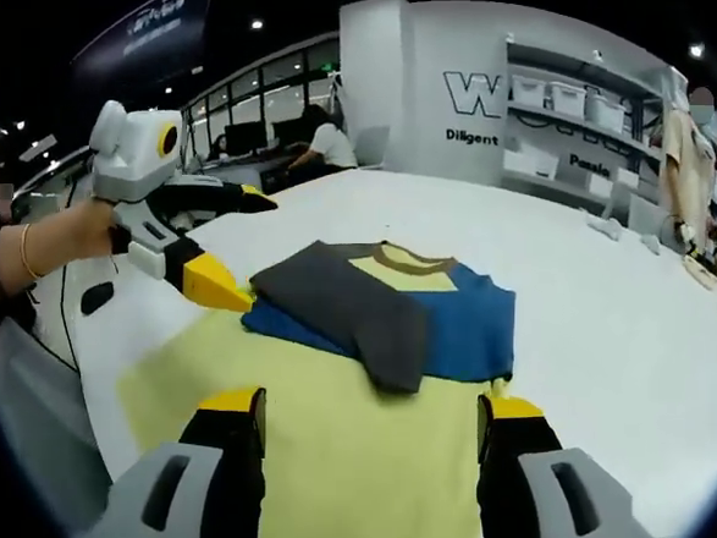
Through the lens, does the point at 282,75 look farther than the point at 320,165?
Yes

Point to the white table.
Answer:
[622, 338]

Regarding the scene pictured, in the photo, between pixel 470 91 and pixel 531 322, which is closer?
pixel 531 322

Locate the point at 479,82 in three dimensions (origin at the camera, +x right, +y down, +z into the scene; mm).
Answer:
(1139, -1812, 1805)

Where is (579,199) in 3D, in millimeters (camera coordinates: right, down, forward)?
(1997, -650, 1644)

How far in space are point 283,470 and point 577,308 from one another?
0.396 meters

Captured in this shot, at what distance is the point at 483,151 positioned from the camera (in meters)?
2.126

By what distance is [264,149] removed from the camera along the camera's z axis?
107.28 inches

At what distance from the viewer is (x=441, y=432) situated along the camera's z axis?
0.533ft

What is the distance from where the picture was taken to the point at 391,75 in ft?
6.372

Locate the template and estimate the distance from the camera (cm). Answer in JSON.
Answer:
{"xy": [329, 459], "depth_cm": 15.0}

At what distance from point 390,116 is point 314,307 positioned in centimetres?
240.4

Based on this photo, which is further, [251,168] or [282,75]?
[282,75]

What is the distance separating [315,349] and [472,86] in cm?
270.8

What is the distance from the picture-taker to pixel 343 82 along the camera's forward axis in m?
2.139

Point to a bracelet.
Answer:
(27, 253)

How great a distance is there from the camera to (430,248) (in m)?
0.427

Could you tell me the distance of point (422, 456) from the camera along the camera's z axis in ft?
0.483

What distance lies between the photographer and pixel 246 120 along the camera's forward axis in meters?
3.782

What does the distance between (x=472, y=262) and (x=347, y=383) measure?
281 mm
